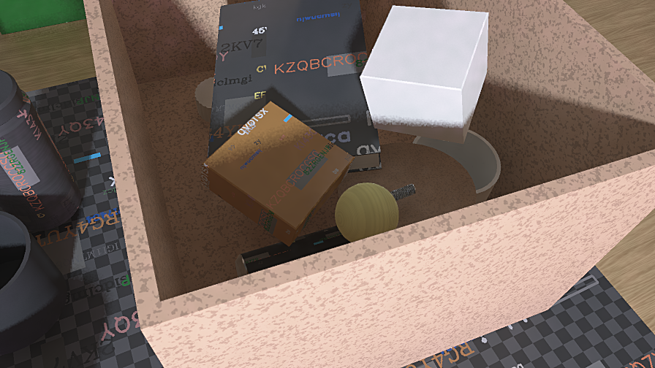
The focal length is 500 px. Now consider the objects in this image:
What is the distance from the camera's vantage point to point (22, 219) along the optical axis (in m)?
0.428

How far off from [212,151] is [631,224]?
0.295m

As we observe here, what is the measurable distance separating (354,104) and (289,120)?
5.7 cm

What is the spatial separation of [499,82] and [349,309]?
253mm

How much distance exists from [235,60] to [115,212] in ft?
0.604

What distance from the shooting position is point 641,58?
1.775 metres

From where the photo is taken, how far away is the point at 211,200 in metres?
0.481

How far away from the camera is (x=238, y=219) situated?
1.543 feet

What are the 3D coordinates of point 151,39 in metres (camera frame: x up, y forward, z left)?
(0.155, 0.534, 0.188)

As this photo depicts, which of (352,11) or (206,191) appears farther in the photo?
(206,191)

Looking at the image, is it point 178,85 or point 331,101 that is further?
point 178,85

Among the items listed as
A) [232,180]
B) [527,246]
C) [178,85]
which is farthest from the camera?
[178,85]

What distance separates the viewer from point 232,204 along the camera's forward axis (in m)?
0.338

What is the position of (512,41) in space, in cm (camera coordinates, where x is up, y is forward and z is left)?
(11.0, 38.3, -14.2)

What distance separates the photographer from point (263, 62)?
42.3cm

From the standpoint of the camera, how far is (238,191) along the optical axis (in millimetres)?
322

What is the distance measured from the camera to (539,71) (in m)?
0.364
